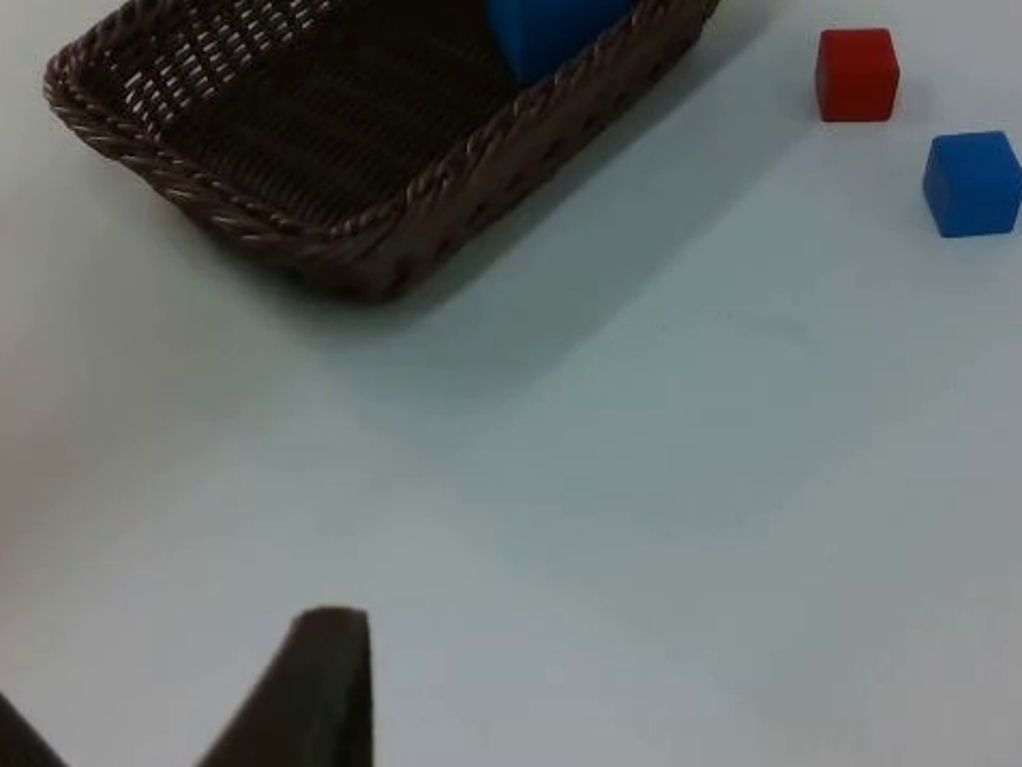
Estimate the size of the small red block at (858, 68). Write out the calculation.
Actual size ≈ 3.8 cm
Opposite edges: (858, 31), (858, 121)
Apparent size = 121 − 31 = 90 px
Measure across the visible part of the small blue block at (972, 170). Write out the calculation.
Actual size ≈ 4.0 cm
Opposite edges: (970, 133), (978, 233)
Apparent size = √((978 − 970)² + (233 − 133)²) = 100 px
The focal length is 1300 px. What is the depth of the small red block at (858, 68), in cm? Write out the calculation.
Distance from the camera = focal length × actual size / apparent size = 1300 × 3.8 / 90 = 54.9 cm
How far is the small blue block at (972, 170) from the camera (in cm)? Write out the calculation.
Distance from the camera = focal length × actual size / apparent size = 1300 × 4.0 / 100 = 52.0 cm
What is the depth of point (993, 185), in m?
0.509
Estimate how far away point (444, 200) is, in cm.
47.5
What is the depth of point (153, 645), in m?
0.434
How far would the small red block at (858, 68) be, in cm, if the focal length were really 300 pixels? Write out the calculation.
Distance from the camera = focal length × actual size / apparent size = 300 × 3.8 / 90 = 12.7 cm
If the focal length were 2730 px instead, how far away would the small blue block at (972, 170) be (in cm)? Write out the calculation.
Distance from the camera = focal length × actual size / apparent size = 2730 × 4.0 / 100 = 109.2 cm
